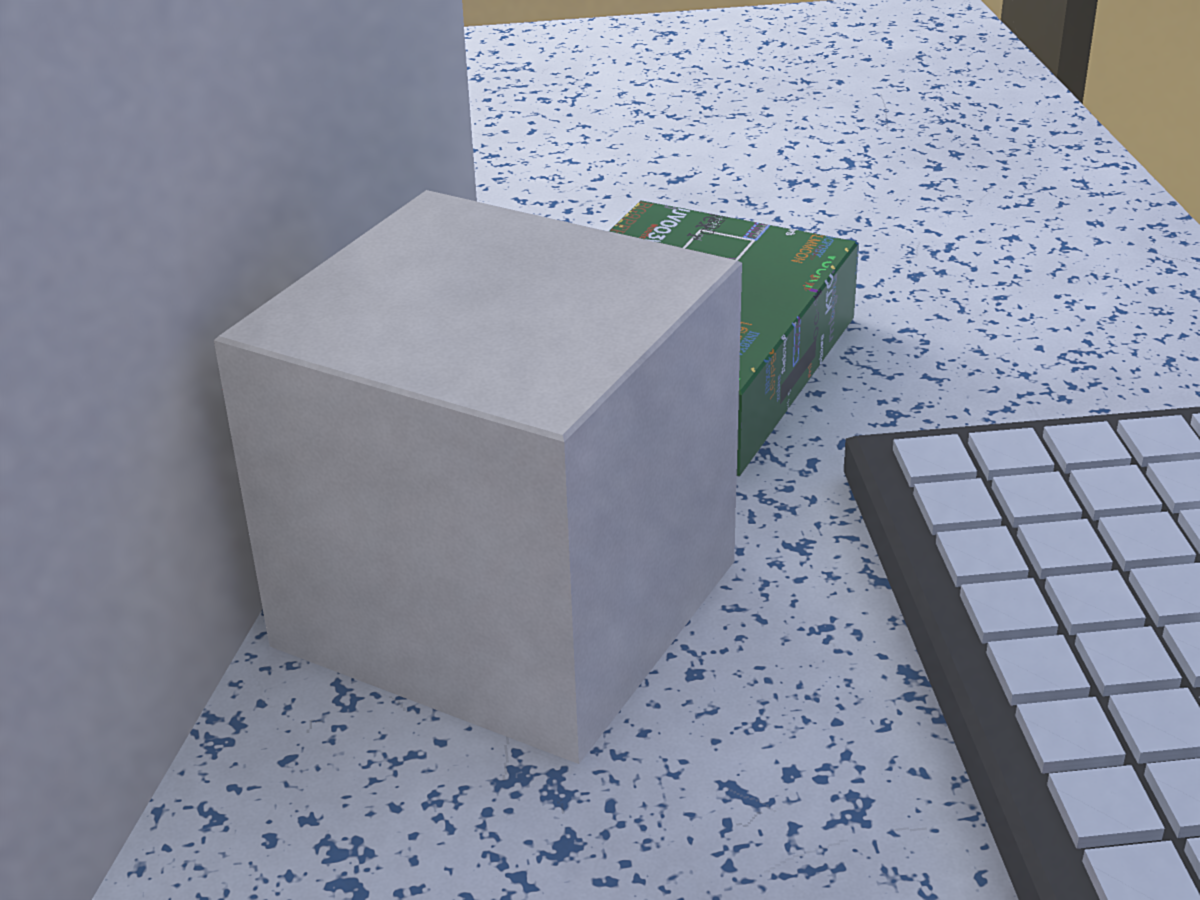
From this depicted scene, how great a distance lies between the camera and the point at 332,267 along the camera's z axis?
350 mm

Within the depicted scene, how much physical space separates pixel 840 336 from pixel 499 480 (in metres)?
0.196

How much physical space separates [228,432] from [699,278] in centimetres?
10.6

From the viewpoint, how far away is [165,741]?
34.0cm

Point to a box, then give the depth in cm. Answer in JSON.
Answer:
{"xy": [490, 461], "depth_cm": 30.6}

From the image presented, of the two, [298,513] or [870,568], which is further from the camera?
[870,568]

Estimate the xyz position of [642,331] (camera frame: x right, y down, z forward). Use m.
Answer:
(0.008, -0.023, 0.324)

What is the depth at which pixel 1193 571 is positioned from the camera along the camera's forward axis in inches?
14.19

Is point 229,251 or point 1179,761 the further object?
point 229,251

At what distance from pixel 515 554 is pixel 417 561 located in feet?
0.084

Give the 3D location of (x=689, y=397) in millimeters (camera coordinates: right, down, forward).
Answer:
(19, -11, 342)

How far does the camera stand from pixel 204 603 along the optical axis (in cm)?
35.2

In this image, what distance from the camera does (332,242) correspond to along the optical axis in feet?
1.333

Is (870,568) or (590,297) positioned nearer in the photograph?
(590,297)

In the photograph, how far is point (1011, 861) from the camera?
308 millimetres

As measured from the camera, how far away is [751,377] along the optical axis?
1.358 ft

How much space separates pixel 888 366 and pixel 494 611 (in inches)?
7.12

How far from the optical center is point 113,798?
319mm
